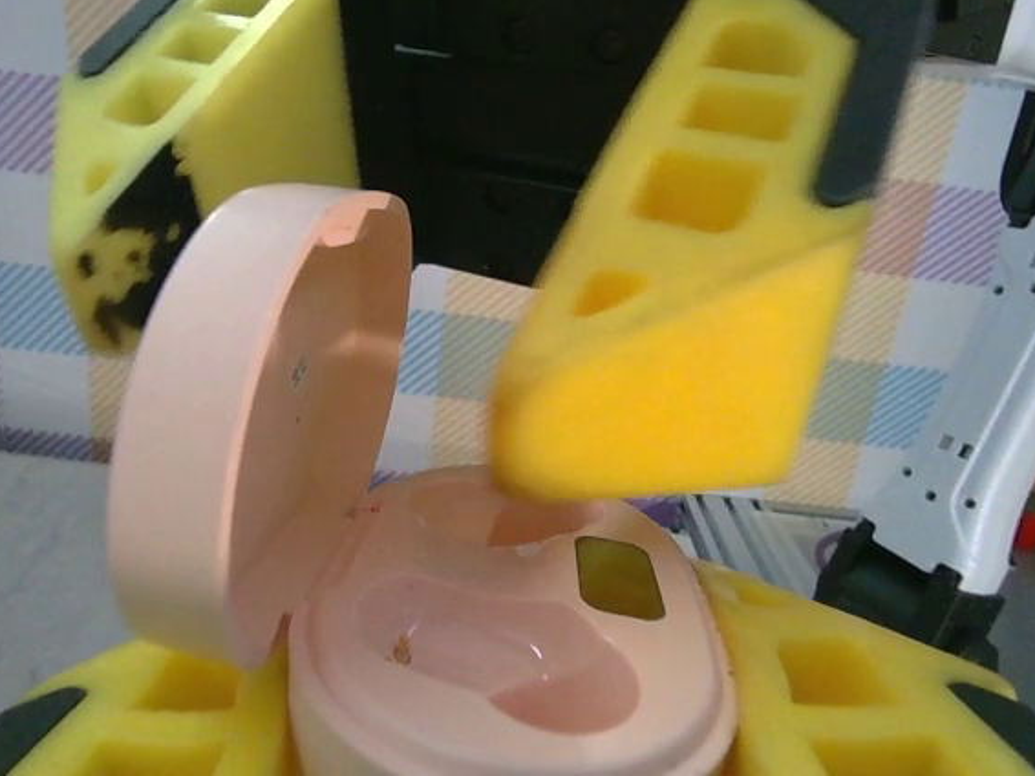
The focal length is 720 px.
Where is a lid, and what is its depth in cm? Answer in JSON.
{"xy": [273, 290], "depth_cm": 5.5}
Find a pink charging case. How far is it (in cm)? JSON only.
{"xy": [472, 630], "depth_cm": 6.7}
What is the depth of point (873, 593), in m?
0.39
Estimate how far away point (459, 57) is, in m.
0.13
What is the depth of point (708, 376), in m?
0.06
